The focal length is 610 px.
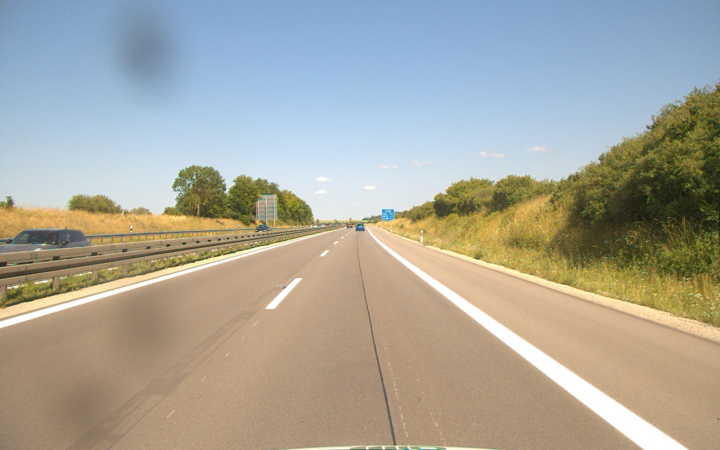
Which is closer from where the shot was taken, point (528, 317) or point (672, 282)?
point (528, 317)

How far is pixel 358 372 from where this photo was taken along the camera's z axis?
20.6ft

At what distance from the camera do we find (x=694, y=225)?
1661cm

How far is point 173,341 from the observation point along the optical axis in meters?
7.72

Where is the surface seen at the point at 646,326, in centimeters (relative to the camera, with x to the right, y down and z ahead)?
(441, 157, 952)

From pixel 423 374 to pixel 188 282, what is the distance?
10.6 meters

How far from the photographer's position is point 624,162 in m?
21.3

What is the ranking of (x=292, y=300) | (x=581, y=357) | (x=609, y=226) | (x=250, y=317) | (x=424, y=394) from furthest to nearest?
(x=609, y=226) > (x=292, y=300) > (x=250, y=317) > (x=581, y=357) > (x=424, y=394)

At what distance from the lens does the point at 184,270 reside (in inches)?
777

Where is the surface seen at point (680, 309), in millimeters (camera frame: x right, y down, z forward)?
(6003, 1607, 11561)

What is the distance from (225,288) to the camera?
14340mm

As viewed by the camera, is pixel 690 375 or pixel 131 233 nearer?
pixel 690 375

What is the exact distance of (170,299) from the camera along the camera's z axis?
1198 centimetres

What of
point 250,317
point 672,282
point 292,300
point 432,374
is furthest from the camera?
point 672,282

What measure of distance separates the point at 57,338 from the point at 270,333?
9.06ft

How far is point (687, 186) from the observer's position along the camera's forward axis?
16.0 metres

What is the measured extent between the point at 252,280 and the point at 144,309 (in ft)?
18.7

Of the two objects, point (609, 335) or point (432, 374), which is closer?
point (432, 374)

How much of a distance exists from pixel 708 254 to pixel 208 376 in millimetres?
12900

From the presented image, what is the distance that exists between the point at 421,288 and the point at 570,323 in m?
5.39

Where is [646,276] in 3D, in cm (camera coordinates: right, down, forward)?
(753, 141, 1626)

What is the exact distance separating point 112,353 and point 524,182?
4195 cm

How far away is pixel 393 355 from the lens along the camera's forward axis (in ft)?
23.5
